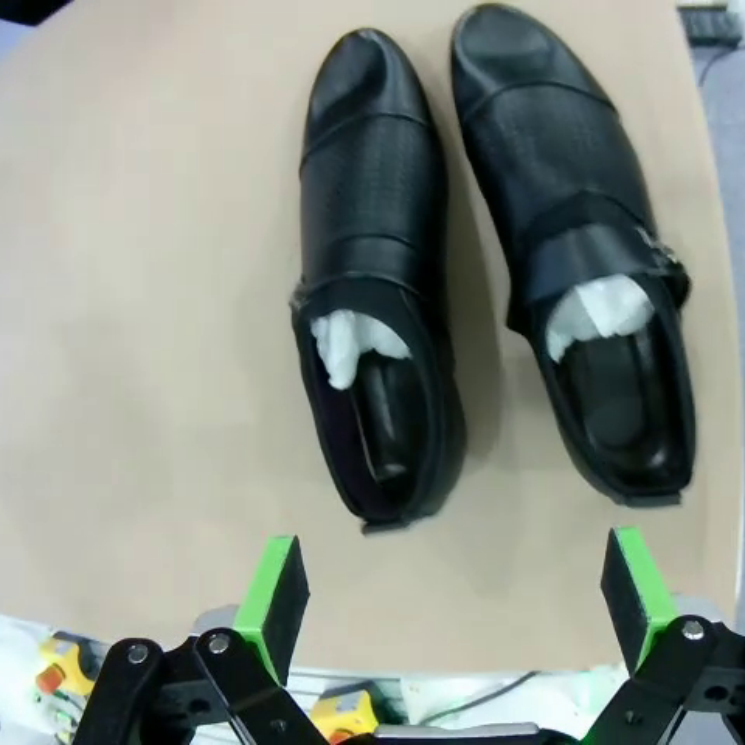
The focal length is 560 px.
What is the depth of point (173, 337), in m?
0.367
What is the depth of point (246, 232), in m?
0.341
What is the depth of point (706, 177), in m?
0.285
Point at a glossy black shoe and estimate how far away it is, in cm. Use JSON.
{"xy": [390, 430], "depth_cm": 28.8}
